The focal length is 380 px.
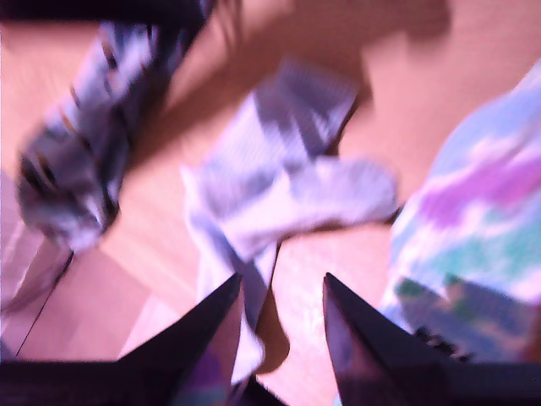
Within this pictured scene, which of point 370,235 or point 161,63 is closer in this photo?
point 370,235

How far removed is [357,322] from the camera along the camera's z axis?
9.5 centimetres

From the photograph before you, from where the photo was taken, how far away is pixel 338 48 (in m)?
0.29

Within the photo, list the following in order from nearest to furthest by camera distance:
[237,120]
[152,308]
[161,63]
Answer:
[237,120] < [161,63] < [152,308]

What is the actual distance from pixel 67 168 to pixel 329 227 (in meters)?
0.23

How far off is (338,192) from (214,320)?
14.6 centimetres

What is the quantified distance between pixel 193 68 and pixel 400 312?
10.52 inches

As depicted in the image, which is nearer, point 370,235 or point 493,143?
point 493,143

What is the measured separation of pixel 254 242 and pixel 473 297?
13.5 centimetres

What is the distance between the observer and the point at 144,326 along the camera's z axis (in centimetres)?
122.9

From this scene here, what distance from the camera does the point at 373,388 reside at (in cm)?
8.3

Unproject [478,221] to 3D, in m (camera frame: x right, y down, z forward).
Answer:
(0.110, 0.009, 0.210)

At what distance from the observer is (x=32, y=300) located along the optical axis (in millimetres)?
1393

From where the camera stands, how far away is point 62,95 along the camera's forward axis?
0.41 m

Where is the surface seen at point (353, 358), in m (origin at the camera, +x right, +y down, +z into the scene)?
(0.019, 0.038, 0.095)

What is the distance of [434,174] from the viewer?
22.1 cm

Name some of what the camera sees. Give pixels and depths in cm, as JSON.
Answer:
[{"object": "pale blue socks", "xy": [80, 169], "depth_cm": 33.0}]

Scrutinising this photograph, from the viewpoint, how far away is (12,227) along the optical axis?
1164 mm
